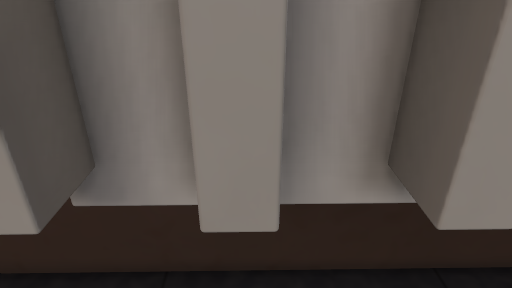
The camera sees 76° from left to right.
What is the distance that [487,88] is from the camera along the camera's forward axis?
0.117 metres

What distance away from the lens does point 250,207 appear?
0.138 metres

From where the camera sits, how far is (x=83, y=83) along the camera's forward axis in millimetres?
175

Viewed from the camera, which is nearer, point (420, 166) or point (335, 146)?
point (420, 166)

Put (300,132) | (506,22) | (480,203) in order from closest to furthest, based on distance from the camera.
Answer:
(506,22) < (480,203) < (300,132)

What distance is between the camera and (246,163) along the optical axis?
129mm

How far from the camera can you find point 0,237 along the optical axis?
68.1cm

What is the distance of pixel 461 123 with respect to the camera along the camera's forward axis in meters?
0.128

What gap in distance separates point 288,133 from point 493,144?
0.096 metres

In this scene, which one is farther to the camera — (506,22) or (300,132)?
(300,132)

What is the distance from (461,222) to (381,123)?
0.066 m

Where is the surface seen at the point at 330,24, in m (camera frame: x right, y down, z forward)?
(0.037, -0.060, 0.163)

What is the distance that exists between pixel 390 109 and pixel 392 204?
0.534 m

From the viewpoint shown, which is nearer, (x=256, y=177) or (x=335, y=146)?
(x=256, y=177)

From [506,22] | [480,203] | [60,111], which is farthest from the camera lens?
[60,111]

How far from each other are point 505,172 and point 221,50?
123mm

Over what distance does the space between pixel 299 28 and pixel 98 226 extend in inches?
25.79

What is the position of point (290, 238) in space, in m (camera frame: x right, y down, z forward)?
(0.073, 0.200, 0.695)

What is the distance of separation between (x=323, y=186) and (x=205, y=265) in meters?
0.594

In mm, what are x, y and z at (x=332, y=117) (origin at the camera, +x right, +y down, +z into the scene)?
(43, -15, 185)

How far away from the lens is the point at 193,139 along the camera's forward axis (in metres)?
0.124

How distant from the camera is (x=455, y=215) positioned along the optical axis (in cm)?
14.2

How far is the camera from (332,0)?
15.8 centimetres
